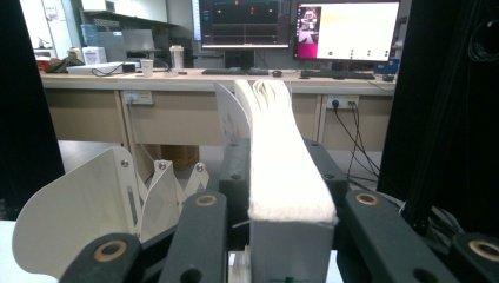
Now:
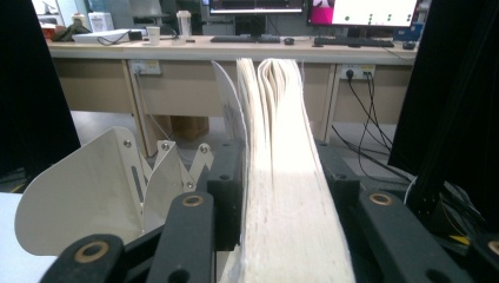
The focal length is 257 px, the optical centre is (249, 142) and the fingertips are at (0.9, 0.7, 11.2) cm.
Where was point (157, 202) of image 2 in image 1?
[151, 223]
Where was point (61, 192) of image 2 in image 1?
[58, 211]
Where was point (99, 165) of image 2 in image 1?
[94, 185]
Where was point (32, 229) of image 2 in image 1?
[28, 248]
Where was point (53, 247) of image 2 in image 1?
[49, 265]
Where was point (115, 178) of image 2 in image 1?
[110, 200]
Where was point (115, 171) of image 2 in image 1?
[111, 192]
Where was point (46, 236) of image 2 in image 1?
[42, 255]
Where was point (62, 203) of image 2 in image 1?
[58, 222]
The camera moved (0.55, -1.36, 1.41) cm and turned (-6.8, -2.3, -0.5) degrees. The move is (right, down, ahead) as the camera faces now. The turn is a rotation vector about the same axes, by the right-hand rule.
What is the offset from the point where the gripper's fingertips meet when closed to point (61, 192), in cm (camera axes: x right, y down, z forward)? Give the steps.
Same point in image 1: (58, 211)
Lens distortion: small
Corrected for the turn = (58, 211) rotated by (6.8, 2.3, 0.5) degrees = (77, 176)
Parallax in x = 77 - 61 = 16 px
Pixels from centre = 77 - 249 = -172 px
Depth = (focal length * move right - pixels from centre * move ahead) / parallax = (257 * 0.55 - (-172) * 1.41) / 16 = (141.35 - (-242.52)) / 16 = 383.87 / 16 = 24.0 cm
Right of the camera ≈ -17.7 cm
Down from the camera ≈ 4.8 cm
Offset = (right, down, depth) - fingertips = (-17.7, 4.8, 24.0) - (0.9, 0.7, 11.2) = (-18.6, 4.1, 12.8) cm
If I closed now, would that point be between the fingertips? no
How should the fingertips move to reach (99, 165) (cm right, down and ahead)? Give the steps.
Same point in image 1: (94, 185)
Lens distortion: small
Corrected for the turn = (94, 185) rotated by (6.8, 2.3, 0.5) degrees = (109, 152)
Parallax in y = 152 - 165 = -13 px
Pixels from centre = 152 - 142 = 10 px
Depth = (focal length * move down - pixels from centre * move ahead) / parallax = (257 * (-1.36) - 10 * 1.41) / (-13) = (-349.52 - 14.1) / (-13) = -363.62 / (-13) = 28.0 cm
Right of the camera ≈ -16.5 cm
Down from the camera ≈ 2.6 cm
Offset = (right, down, depth) - fingertips = (-16.5, 2.6, 28.0) - (0.9, 0.7, 11.2) = (-17.4, 1.9, 16.8) cm
If I closed now, would that point be between the fingertips? no
